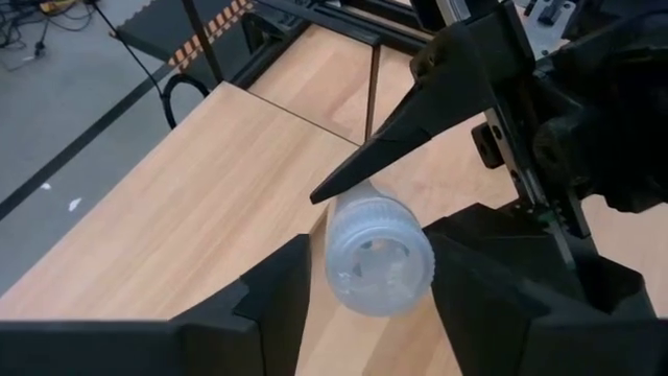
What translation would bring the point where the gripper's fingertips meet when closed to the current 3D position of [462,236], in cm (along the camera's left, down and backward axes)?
(-4.0, -0.1, -2.4)

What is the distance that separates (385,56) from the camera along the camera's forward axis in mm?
472

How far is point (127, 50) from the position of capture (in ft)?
5.64

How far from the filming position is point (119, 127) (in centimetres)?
148.4

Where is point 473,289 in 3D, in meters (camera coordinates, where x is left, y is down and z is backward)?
(-0.030, 0.022, -0.075)

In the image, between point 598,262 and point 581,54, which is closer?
point 581,54

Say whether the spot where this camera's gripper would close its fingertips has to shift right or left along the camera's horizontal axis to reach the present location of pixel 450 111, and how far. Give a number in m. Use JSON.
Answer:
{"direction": "right", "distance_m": 0.029}

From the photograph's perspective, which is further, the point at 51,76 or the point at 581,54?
the point at 51,76

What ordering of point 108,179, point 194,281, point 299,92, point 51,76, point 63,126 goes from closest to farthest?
point 194,281 < point 299,92 < point 108,179 < point 63,126 < point 51,76

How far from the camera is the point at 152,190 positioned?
1.085 ft

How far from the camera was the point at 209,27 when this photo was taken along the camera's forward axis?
171.6cm

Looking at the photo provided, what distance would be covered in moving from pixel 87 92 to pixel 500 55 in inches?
78.17

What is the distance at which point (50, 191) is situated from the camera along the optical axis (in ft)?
4.41

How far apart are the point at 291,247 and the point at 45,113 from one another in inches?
79.12

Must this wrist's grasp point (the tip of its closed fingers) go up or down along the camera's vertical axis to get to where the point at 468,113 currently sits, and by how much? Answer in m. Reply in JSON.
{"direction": "up", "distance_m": 0.045}

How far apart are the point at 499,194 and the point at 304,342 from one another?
25.5 centimetres

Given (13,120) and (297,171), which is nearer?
(297,171)

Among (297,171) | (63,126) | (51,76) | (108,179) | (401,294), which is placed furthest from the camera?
(51,76)

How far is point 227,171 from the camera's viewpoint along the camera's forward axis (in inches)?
13.40

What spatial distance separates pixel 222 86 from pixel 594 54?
36.9 centimetres

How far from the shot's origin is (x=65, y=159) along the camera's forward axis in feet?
4.65

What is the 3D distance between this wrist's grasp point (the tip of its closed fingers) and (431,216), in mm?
267

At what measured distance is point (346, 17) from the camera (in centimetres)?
48.9

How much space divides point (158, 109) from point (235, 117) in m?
1.38

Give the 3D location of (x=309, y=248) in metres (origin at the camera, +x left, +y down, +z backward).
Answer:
(0.008, 0.016, -0.095)

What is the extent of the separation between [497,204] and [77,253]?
41.3cm

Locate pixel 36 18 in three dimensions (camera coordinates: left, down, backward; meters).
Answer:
(1.676, -0.964, -1.868)
